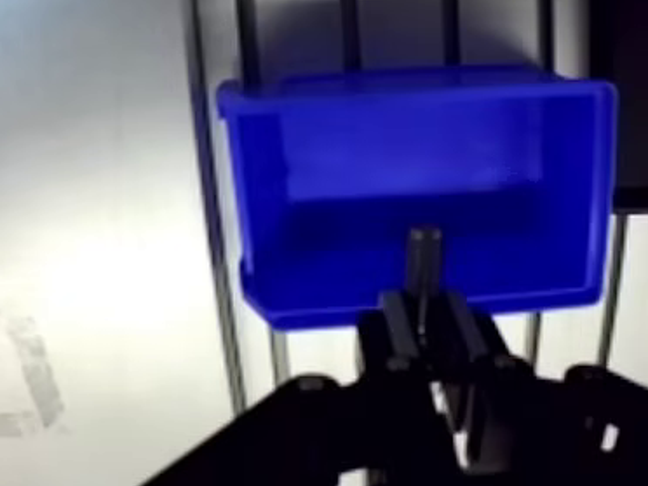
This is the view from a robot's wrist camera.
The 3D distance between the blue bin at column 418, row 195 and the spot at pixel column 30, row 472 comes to 31.0 centimetres.
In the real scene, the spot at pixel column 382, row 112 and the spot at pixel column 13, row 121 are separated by 18.9 centimetres, point to point.
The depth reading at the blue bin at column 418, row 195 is 34.4 centimetres.
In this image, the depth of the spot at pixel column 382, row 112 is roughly 32.8 centimetres.
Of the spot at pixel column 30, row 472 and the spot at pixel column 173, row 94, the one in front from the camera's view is the spot at pixel column 173, row 94.
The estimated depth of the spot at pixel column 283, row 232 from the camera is 34.0 centimetres.
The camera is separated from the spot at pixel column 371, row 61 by 32.2 centimetres.
